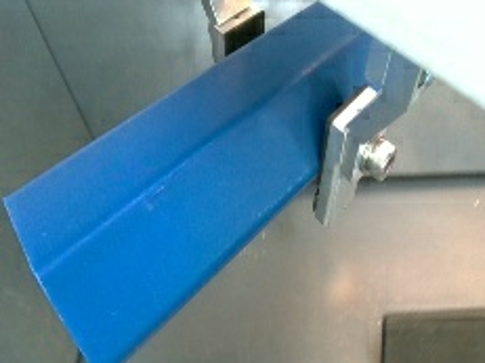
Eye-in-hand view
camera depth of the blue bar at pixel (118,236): 9.4 centimeters
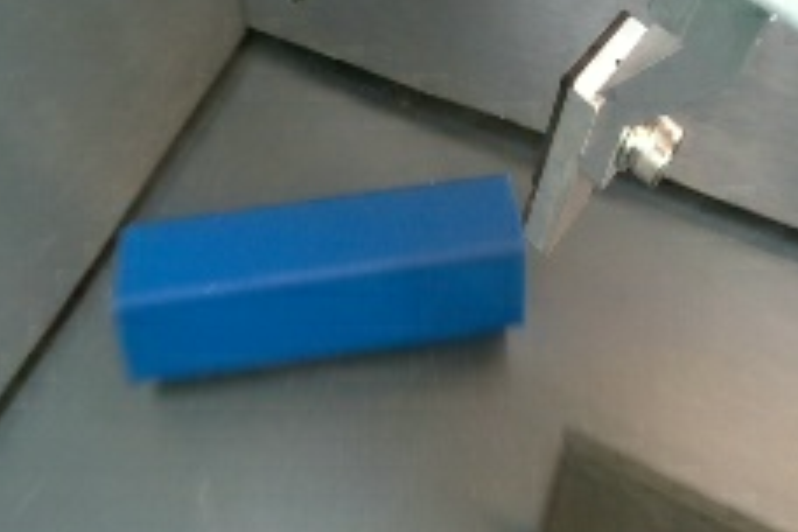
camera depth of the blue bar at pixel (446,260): 19.9 centimeters
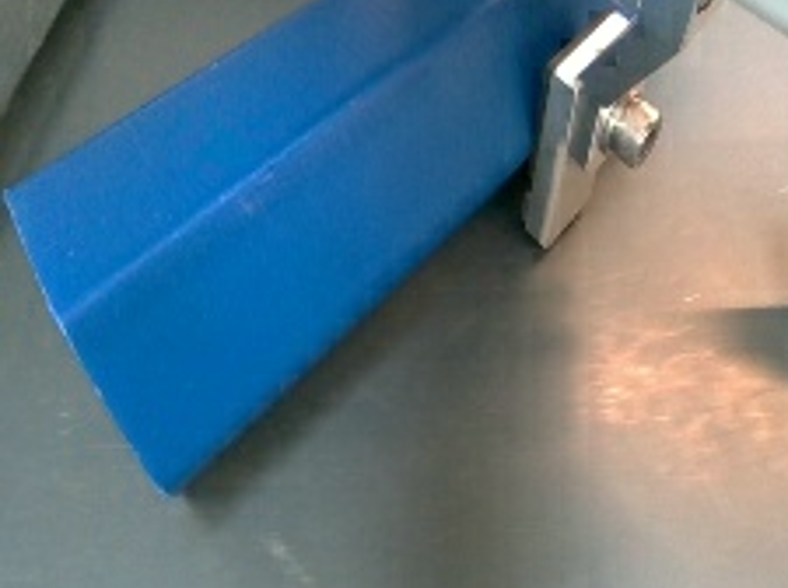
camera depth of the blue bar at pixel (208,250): 9.4 centimeters
